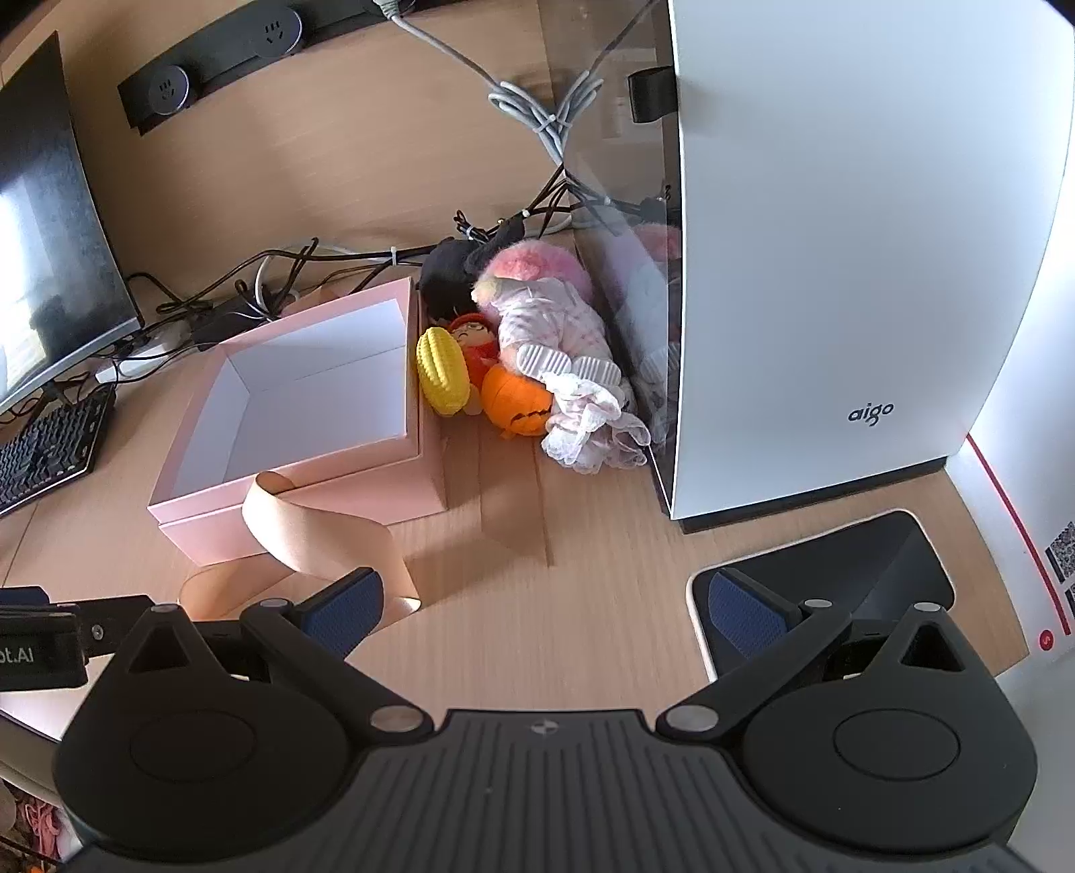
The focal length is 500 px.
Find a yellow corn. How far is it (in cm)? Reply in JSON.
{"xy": [441, 373], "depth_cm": 28.7}
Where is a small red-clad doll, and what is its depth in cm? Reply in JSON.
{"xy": [474, 339], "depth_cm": 34.9}
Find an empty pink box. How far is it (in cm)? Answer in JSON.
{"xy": [375, 479], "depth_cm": 26.8}
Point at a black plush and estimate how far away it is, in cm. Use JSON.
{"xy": [446, 268], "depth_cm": 39.3}
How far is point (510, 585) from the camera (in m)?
0.262
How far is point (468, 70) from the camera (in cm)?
40.0
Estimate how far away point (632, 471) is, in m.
0.300
